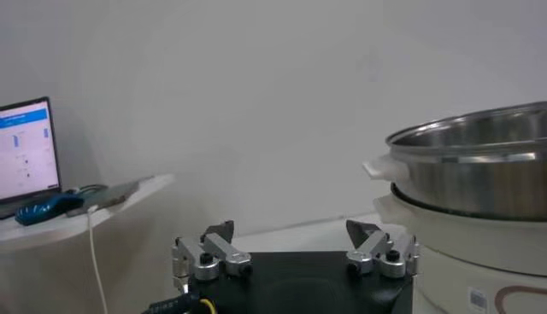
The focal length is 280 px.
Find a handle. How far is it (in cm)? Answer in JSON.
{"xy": [385, 168], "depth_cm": 35.2}
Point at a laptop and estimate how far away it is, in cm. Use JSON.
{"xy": [29, 165], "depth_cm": 70.4}
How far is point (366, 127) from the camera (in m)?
0.68
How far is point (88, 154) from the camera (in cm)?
79.9
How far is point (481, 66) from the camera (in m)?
0.63
